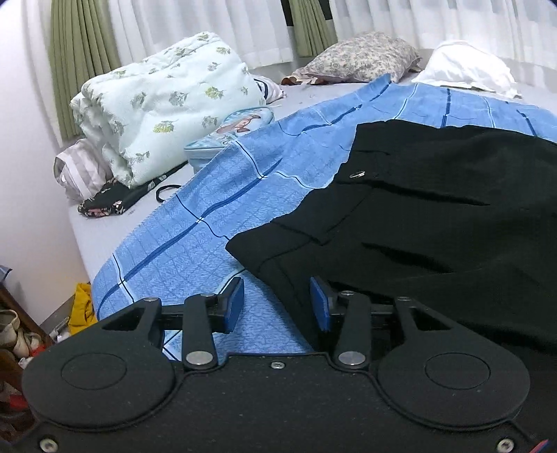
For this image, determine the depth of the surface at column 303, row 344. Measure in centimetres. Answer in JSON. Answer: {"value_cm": 13.4}
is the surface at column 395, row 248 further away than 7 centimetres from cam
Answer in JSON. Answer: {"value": true}
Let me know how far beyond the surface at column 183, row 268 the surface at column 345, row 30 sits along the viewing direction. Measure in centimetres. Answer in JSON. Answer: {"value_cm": 110.7}
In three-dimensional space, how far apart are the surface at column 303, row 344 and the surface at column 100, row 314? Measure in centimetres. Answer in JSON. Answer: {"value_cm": 18.6}
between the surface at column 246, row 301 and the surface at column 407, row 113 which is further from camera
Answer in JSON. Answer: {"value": "surface at column 407, row 113"}
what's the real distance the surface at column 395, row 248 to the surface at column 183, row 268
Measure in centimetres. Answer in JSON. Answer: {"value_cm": 17.4}
